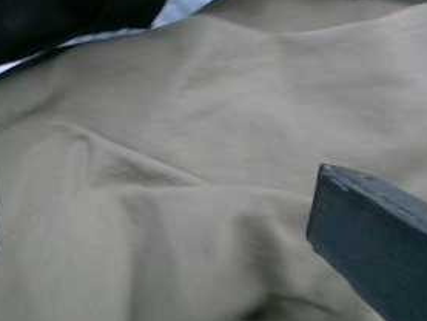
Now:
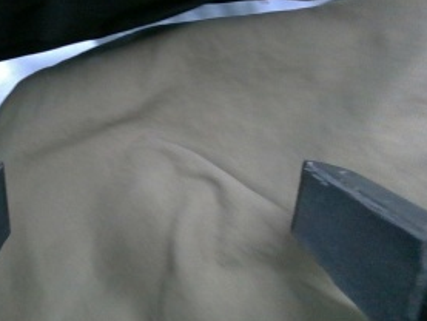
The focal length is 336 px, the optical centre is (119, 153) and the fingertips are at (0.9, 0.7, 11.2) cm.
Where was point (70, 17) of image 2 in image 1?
out of view
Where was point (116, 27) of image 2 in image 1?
[22, 53]
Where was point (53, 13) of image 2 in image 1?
out of view
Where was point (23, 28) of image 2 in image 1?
out of view
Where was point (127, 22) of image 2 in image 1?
[28, 50]
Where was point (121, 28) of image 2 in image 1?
[26, 54]
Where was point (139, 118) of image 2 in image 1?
[46, 109]
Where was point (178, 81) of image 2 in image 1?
[68, 82]
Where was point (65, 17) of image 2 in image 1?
out of view
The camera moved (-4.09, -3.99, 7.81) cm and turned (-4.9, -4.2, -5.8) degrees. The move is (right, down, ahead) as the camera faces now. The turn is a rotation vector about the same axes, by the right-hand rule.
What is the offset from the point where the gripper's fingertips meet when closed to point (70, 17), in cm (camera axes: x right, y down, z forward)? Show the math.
In image 1: out of view, so can't triangulate
Estimated depth ≈ 16.0 cm
Right of the camera = (x − centre x) × depth / focal length = (70 − 119) × 16.0 / 336 = -2.3 cm
Down from the camera = (y − centre y) × depth / focal length = (17 − 153) × 16.0 / 336 = -6.5 cm
From the fingertips = (right, down, depth) − fingertips = (-2.3, -6.5, 16.0) − (0.9, 0.7, 11.2) = (-3.2, -7.2, 4.8) cm
Between the fingers? no
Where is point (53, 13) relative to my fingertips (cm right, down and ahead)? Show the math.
In image 1: out of view, so can't triangulate
Estimated depth ≈ 15.8 cm
Right of the camera = (x − centre x) × depth / focal length = (53 − 119) × 15.8 / 336 = -3.1 cm
Down from the camera = (y − centre y) × depth / focal length = (13 − 153) × 15.8 / 336 = -6.6 cm
From the fingertips = (right, down, depth) − fingertips = (-3.1, -6.6, 15.8) − (0.9, 0.7, 11.2) = (-4.0, -7.3, 4.6) cm
Between the fingers? no
